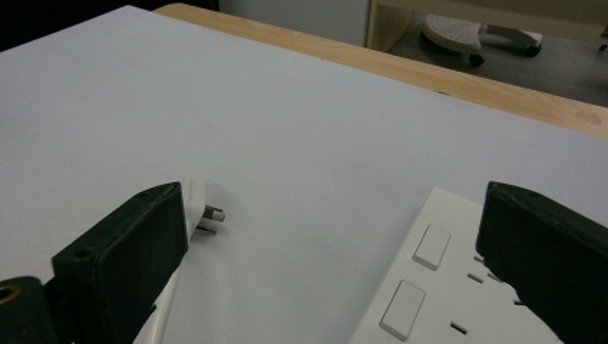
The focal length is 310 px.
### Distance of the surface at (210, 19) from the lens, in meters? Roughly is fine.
0.54 metres, roughly.

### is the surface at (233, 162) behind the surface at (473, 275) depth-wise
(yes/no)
yes

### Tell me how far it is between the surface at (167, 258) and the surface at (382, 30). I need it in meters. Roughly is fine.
I'd say 1.62 metres.

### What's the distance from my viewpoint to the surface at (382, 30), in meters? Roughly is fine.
1.49 metres.

